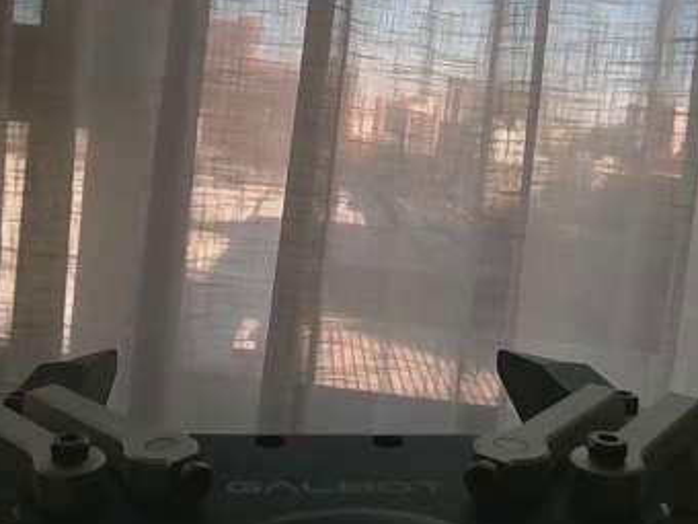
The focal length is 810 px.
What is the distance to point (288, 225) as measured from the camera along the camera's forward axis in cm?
93.6

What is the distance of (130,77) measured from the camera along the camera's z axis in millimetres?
899

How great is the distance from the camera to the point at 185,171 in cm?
92.2

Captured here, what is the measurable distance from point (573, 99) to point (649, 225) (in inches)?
6.58

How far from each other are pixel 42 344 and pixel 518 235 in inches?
22.63

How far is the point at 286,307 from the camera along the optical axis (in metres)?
0.946

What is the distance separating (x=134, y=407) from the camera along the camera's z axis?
95.3cm

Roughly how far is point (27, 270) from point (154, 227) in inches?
6.27

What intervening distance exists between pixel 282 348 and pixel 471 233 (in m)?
0.258

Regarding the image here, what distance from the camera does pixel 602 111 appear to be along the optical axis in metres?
0.950

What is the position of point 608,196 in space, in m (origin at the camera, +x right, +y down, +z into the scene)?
(0.298, -0.078, 0.953)

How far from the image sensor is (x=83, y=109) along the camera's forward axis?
897mm

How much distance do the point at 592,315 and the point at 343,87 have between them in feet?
1.279

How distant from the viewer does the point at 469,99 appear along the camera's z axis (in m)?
0.943

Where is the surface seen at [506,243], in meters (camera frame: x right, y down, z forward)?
(0.181, -0.023, 0.955)

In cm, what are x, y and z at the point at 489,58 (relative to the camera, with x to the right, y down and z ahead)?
(16.5, -24.0, 94.3)

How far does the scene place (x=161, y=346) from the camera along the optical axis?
952 mm

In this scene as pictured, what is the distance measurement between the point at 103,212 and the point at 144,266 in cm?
8.0
